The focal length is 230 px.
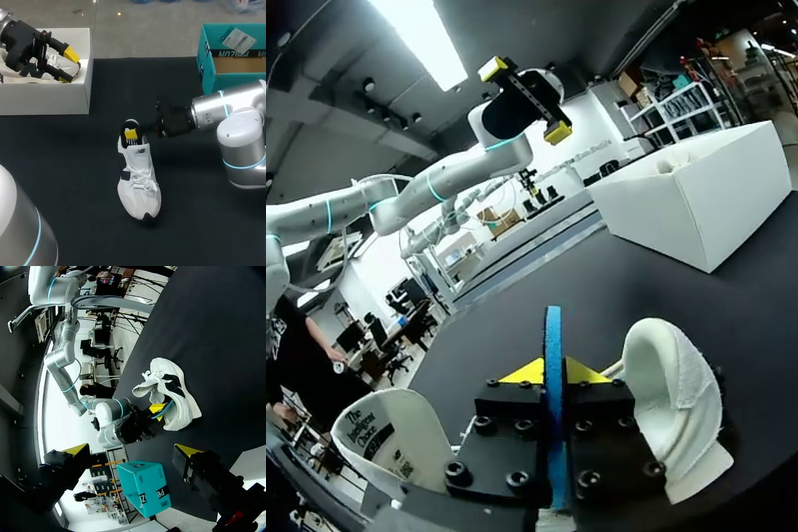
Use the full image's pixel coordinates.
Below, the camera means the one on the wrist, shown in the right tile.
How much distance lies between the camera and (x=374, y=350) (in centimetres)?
354.2

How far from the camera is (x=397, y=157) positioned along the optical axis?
12.772ft

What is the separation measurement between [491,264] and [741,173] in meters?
1.265

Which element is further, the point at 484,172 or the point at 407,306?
the point at 407,306

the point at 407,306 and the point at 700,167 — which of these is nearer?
the point at 700,167

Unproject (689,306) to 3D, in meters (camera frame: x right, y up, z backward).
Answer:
(0.180, -0.046, -0.222)

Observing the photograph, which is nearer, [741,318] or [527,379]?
[527,379]

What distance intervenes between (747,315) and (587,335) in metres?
0.209

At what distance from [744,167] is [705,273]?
6.45 inches

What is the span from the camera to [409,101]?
97.54 inches

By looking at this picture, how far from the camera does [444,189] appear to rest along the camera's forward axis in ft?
1.655

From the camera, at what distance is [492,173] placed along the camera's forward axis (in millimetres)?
481

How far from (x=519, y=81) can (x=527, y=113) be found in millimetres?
53

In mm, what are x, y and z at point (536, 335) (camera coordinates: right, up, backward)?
(7, -117, -383)

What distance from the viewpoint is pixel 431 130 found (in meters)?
3.744

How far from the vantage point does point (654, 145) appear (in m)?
2.912

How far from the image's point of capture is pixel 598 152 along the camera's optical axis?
4.041 meters

